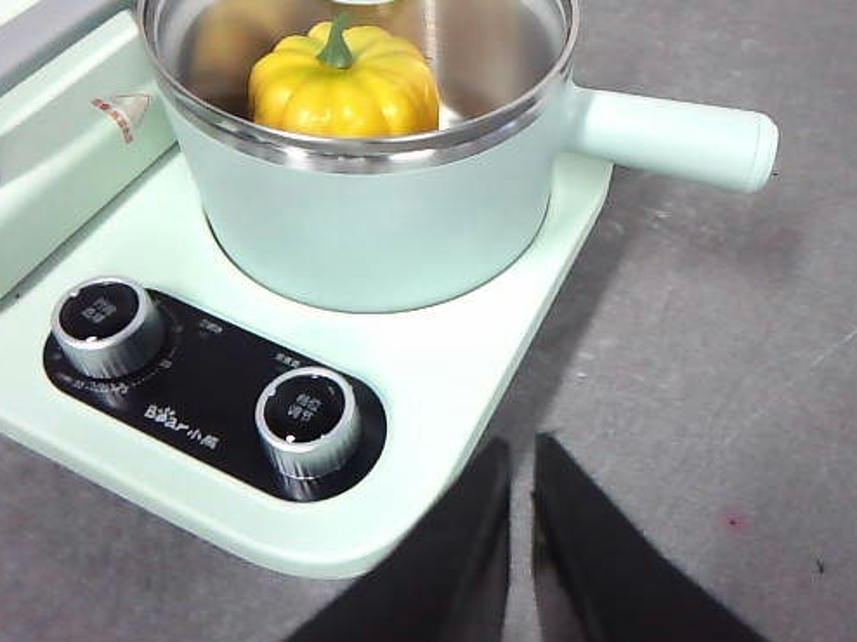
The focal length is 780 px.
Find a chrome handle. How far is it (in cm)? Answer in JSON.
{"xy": [19, 59], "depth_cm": 28.7}
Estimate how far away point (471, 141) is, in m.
0.259
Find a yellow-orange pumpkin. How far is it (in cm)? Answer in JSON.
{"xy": [344, 85], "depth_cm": 32.0}
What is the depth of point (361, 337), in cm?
30.7
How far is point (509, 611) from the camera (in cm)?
30.1
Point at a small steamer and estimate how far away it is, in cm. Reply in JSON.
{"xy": [385, 217], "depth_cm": 27.1}
